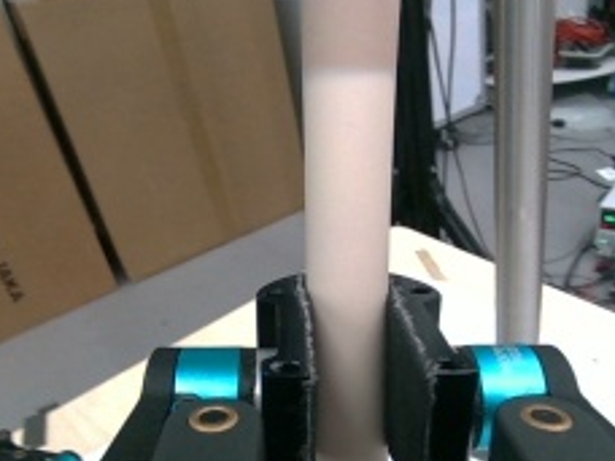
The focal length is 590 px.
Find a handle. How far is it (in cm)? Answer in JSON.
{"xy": [346, 144], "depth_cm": 9.0}
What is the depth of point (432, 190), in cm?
145.1
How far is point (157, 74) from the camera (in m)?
1.735
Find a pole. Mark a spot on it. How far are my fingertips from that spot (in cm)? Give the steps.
Where the fingertips would meet: pixel (330, 337), depth ≈ 11.2 cm
Pole: pixel (524, 144), depth ≈ 19.9 cm
Ahead = object depth - fingertip depth = 19.9 - 11.2 = 8.7 cm
Right of the fingertips ≈ 7.3 cm
Down from the fingertips ≈ -6.1 cm
Straight-line distance = √(ahead² + right² + down²) = √(8.7² + 7.3² + (-6.1)²) = 12.9 cm
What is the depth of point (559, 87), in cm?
265.2
